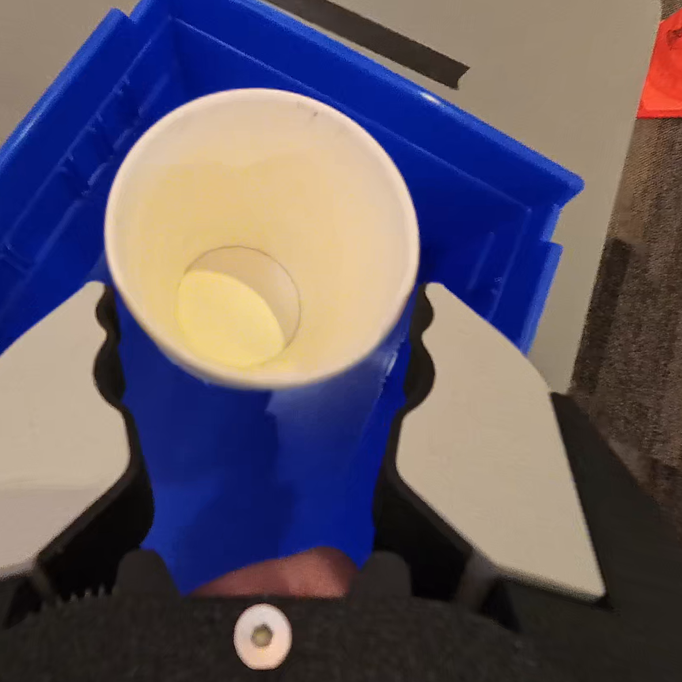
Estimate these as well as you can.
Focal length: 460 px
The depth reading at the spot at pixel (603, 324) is 1.254 m.
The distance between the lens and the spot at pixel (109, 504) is 0.063 m.
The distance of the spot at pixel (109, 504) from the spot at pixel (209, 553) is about 0.201 m.
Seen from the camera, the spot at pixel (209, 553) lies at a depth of 0.242 m.
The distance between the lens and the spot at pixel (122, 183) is 0.114 m.
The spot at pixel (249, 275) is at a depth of 0.178 m.
